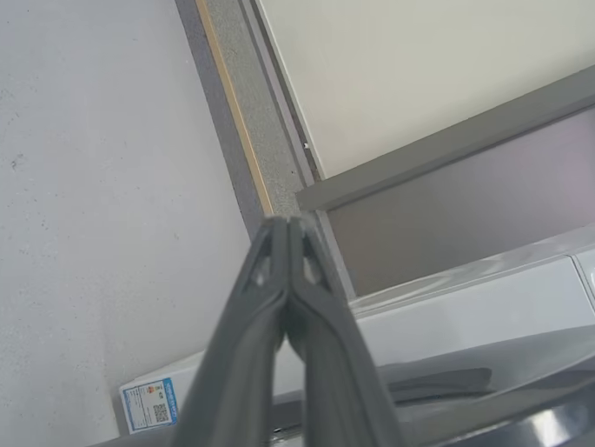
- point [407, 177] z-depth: 123 cm.
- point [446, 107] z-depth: 125 cm.
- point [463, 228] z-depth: 117 cm.
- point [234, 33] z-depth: 140 cm.
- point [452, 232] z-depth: 118 cm.
